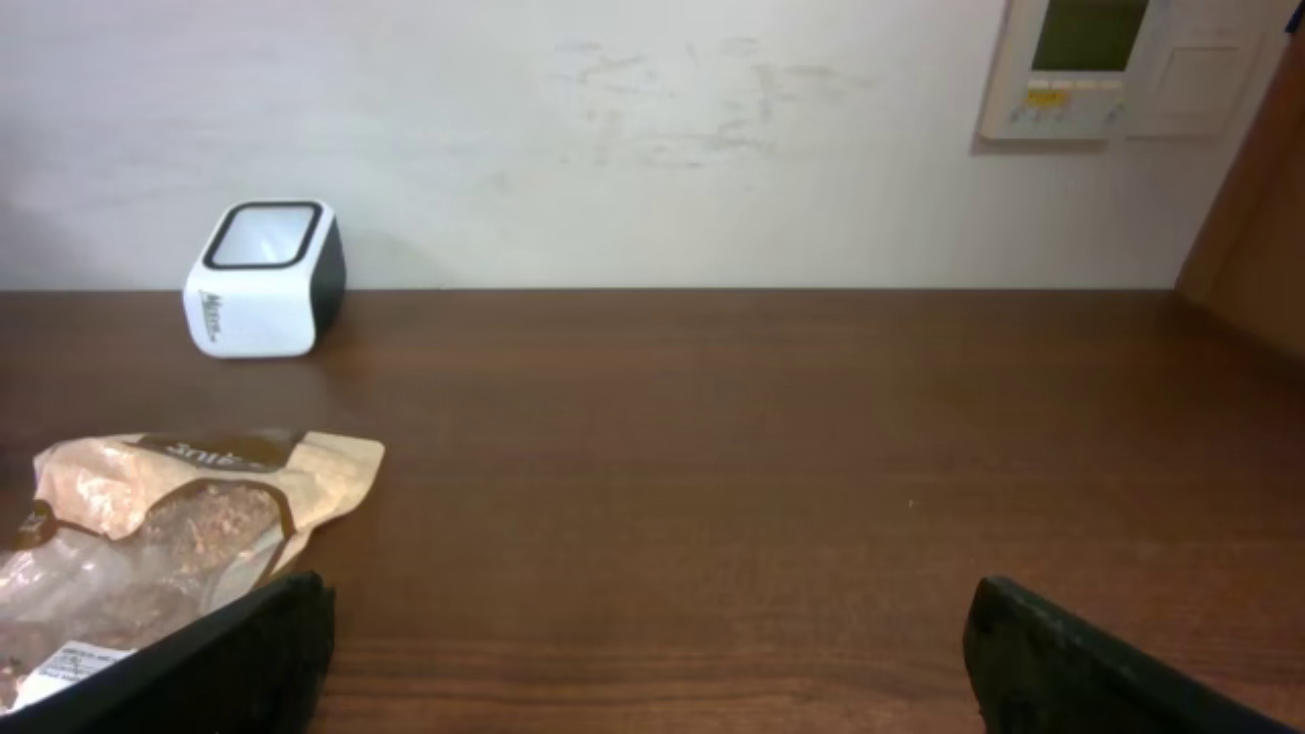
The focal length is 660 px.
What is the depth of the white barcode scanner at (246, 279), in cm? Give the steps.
True span ≈ 11.6 cm
Edges: (188, 279), (345, 279)
Span in pixels = 345 − 188 = 157 px
Distance from the camera = focal length × true span / span in pixels = 660 × 11.6 / 157 = 48.8 cm
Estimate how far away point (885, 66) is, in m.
0.561
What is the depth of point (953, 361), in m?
0.527
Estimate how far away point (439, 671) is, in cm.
27.4
